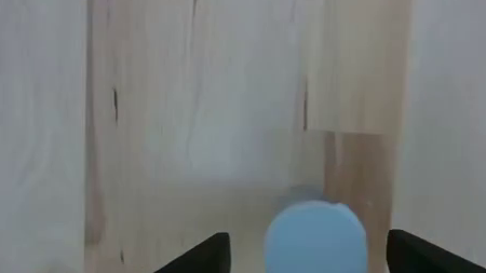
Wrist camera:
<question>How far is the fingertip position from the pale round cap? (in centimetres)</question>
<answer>2.1</answer>
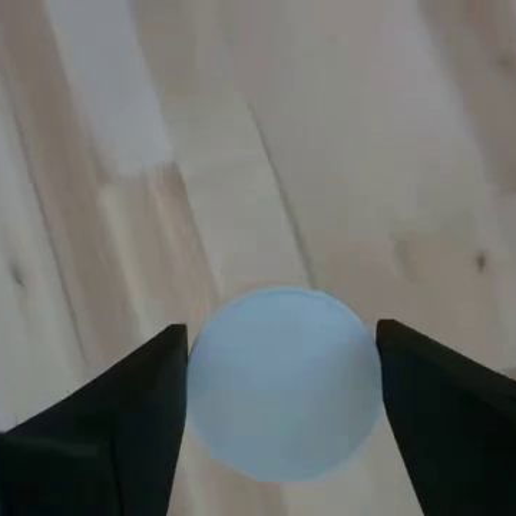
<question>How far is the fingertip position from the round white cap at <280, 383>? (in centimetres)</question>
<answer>1.1</answer>
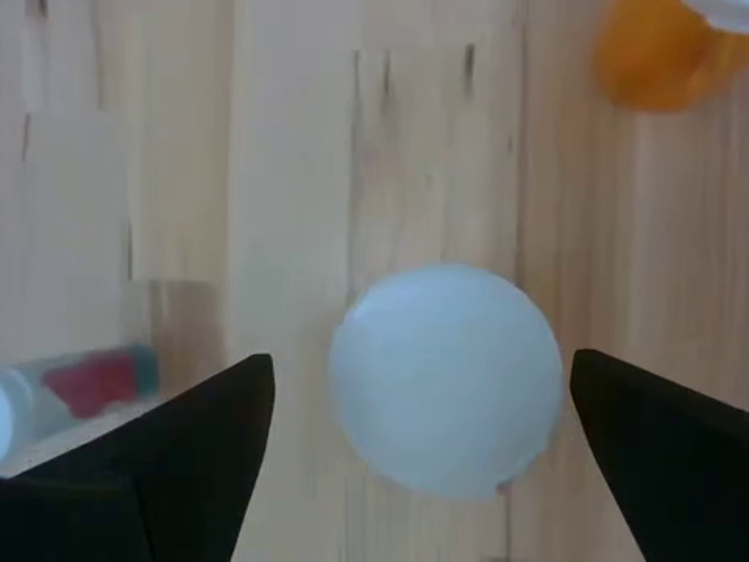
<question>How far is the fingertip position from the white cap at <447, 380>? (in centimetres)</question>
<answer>2.0</answer>
